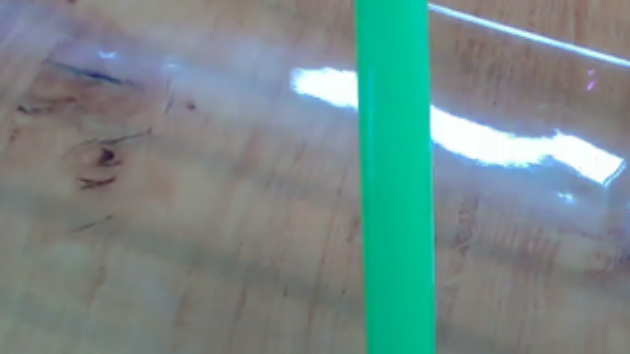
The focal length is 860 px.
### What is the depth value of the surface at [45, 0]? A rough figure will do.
Close to 39 centimeters.

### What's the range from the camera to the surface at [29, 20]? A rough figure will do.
That's 39 centimeters.

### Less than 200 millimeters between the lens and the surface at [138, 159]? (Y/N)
N

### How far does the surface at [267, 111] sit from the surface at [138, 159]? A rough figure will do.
It comes to 6 centimeters.

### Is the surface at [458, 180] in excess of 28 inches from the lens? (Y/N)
N

